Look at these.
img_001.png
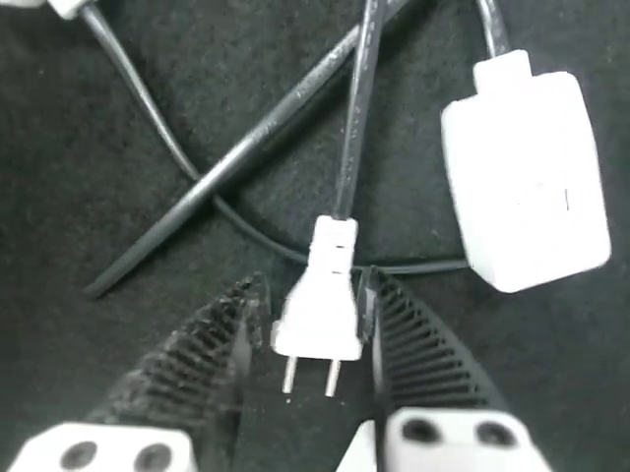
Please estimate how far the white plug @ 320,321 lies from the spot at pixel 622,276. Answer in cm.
Around 9.1 cm
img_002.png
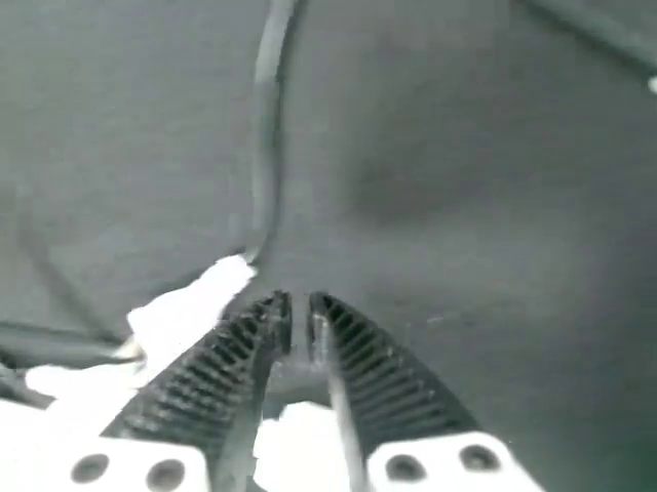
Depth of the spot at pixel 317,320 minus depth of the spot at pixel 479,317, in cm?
Around -3.1 cm
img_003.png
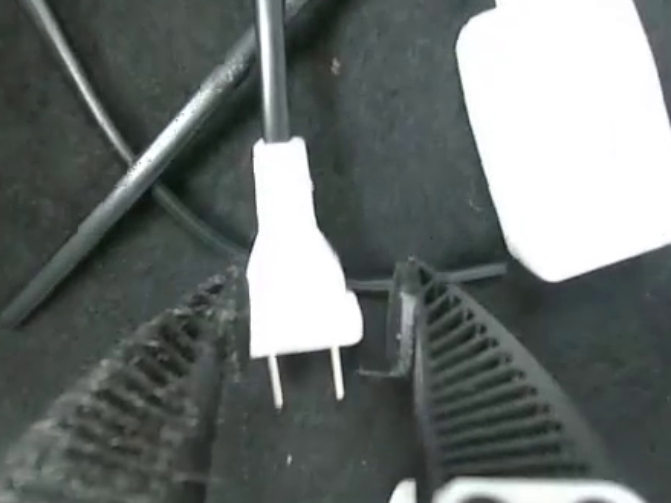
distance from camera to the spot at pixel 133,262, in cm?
Around 14.3 cm
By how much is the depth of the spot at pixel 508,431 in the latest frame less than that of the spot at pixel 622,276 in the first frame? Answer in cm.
4.0 cm
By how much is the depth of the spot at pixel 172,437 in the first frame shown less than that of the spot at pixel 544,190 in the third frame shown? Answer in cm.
5.2 cm
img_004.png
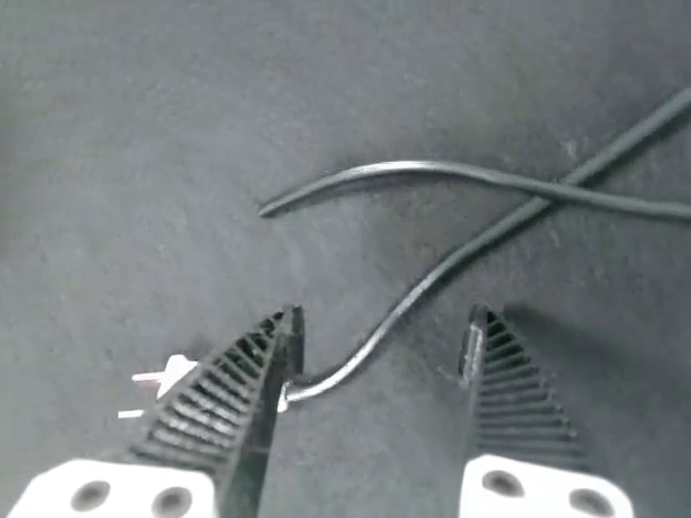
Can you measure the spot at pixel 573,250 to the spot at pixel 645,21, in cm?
Around 5.3 cm
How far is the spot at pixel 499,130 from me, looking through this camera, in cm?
Around 12.3 cm
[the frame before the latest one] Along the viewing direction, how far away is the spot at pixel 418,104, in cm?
Around 14.0 cm
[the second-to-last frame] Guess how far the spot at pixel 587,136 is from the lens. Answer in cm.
Around 12.3 cm
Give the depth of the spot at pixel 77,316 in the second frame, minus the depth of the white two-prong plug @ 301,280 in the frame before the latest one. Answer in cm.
4.4 cm
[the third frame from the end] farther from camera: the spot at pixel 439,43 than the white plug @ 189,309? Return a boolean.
False
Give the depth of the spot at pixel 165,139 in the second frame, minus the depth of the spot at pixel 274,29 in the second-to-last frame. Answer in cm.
2.3 cm
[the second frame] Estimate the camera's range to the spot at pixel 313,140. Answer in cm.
Around 13.5 cm
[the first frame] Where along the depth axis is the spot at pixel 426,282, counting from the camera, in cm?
Around 13.2 cm
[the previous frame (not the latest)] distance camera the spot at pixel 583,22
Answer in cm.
Around 12.0 cm
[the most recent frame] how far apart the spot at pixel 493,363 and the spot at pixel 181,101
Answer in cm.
Around 12.4 cm
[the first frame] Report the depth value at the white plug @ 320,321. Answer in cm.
Around 11.5 cm
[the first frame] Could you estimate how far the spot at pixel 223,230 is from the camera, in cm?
Around 12.6 cm
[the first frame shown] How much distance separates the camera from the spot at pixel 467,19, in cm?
Around 11.4 cm
